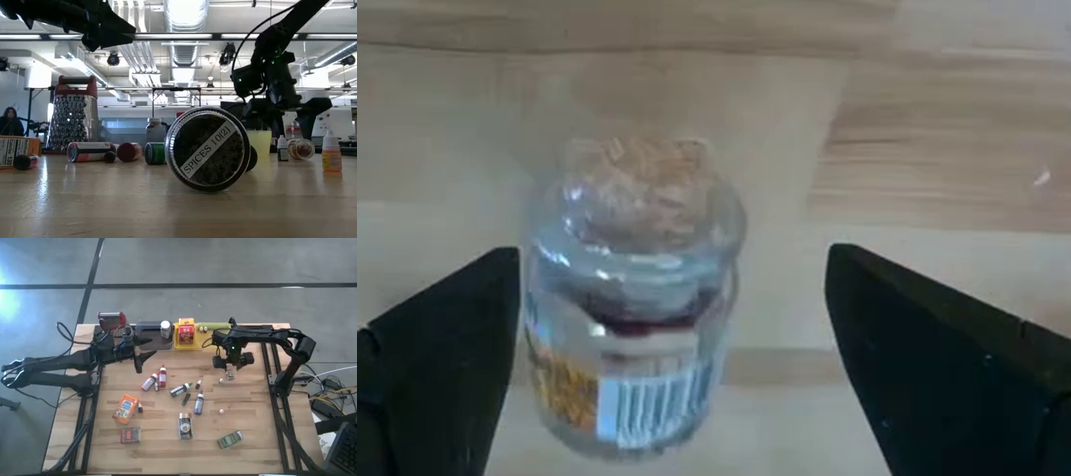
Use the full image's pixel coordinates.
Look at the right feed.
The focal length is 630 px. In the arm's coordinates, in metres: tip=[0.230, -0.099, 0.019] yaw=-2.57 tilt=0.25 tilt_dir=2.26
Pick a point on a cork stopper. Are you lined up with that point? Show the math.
Cork stopper: pixel (644, 184)
Where the gripper would land: (688, 277)
Error right in the picture: about -0.008 m
Error up in the picture: about 0.015 m
Picture right, in the arm's axes = (cos(yaw), sin(yaw)) = (cos(-2.57), sin(-2.57)) = (-0.841, -0.541)
Picture up, in the arm's axes = (-sin(yaw), cos(yaw)) = (0.541, -0.841)
Move = error right * picture right + error up * picture up = -0.008 * (-0.841, -0.541) + 0.015 * (0.541, -0.841) = (0.015, -0.008) m
Goal = tip + move = (0.230, -0.099) + (0.015, -0.008) = (0.245, -0.107) m
Length of the move = sqrt(0.015^2 + (-0.008)^2) = 0.017 m
Lined up (within 0.02 m)? 0.017 < 0.02, so yes
